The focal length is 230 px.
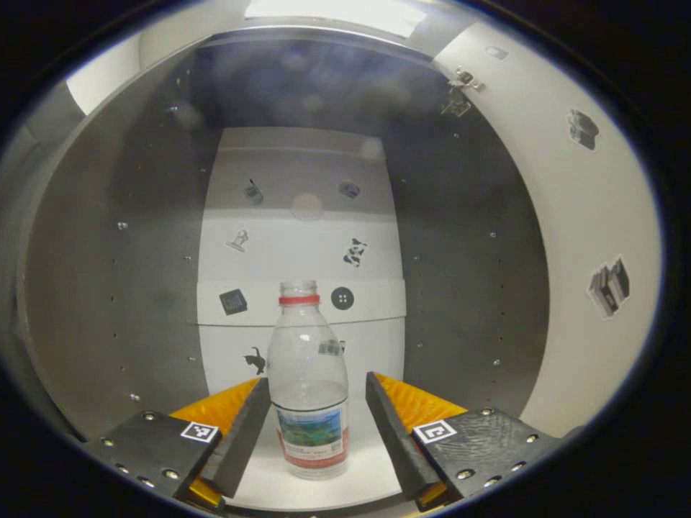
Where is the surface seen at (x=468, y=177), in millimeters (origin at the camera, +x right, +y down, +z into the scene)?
(166, -120, 254)

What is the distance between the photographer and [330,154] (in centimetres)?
44.4

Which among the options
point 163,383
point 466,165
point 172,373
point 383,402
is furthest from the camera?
point 466,165

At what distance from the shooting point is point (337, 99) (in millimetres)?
336

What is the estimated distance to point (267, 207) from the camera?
37.9cm

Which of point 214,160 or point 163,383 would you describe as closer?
point 163,383

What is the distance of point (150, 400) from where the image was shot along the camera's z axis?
0.369 ft

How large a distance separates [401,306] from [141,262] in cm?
39.5

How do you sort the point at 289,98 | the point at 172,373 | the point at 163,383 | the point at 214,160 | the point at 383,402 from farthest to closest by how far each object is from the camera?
the point at 214,160 → the point at 289,98 → the point at 172,373 → the point at 163,383 → the point at 383,402

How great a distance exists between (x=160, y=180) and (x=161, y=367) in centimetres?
22.8

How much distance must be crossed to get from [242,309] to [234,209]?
0.197 metres

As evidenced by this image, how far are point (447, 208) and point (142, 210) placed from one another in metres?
0.370

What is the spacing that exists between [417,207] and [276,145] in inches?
12.61

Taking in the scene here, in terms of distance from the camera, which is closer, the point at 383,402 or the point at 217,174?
the point at 383,402

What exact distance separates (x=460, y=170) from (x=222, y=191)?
0.395m

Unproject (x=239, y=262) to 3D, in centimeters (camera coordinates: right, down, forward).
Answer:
(-17.2, 0.7, 34.4)

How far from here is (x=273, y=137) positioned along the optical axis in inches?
16.47

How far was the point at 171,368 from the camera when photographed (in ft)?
0.589

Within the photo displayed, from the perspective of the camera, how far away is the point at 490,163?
0.697 ft

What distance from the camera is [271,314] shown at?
0.340 metres

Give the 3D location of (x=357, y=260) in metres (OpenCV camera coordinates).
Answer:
(0.021, 0.004, 0.401)

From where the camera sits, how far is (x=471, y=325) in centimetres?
25.1

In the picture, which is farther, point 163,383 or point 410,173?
point 410,173
